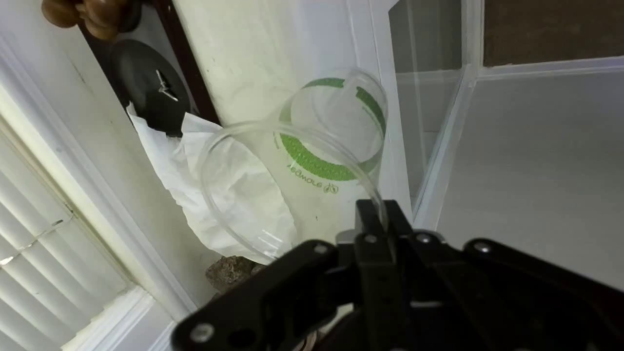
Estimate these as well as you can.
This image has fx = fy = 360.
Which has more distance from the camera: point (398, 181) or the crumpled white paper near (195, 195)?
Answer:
Point (398, 181).
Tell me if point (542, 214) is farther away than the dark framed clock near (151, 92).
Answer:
Yes.
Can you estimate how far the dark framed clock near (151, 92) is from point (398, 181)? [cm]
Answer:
32.9 cm.
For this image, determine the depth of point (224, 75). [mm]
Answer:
301 mm.
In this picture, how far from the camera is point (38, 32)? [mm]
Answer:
347 mm.
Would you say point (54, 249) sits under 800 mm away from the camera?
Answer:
Yes.
